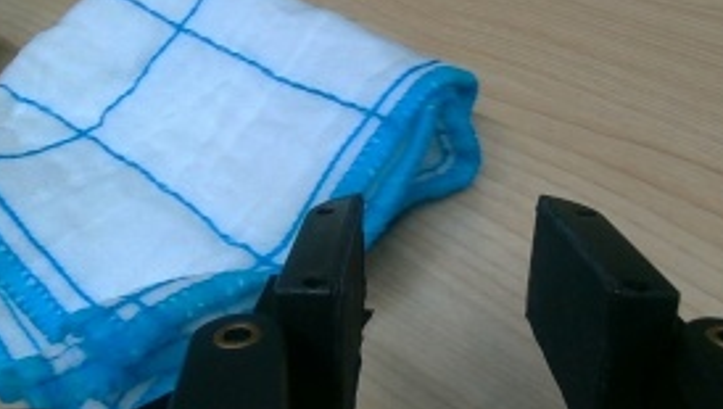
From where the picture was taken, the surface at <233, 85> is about 0.168 m away.
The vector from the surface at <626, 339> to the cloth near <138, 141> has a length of 0.141 m.
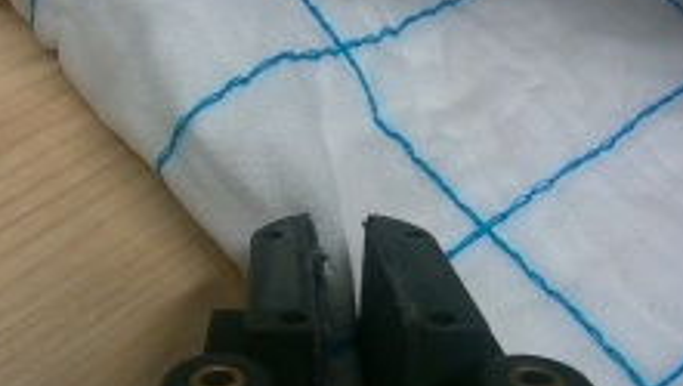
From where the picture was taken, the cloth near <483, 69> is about 0.149 m away.
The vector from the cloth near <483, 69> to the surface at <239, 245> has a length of 0.075 m.
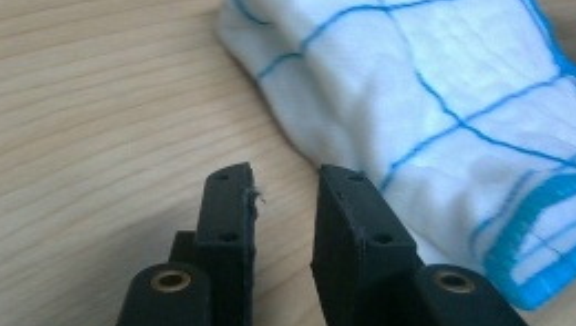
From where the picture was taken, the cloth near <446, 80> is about 0.167 m away.
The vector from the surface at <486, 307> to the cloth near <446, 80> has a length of 0.113 m.
